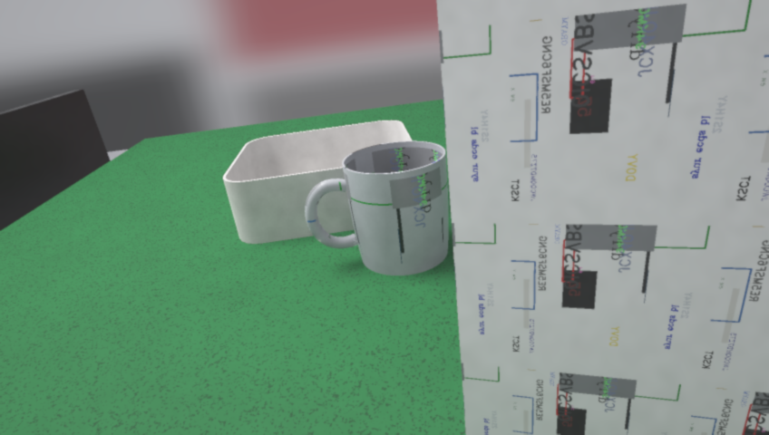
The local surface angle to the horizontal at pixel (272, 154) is 90°.
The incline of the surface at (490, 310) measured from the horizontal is 90°.
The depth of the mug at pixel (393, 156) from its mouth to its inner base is 8.6 cm.
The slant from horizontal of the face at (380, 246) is 86°.
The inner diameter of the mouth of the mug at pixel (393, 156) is 8.0 cm.
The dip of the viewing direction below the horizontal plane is 24°.
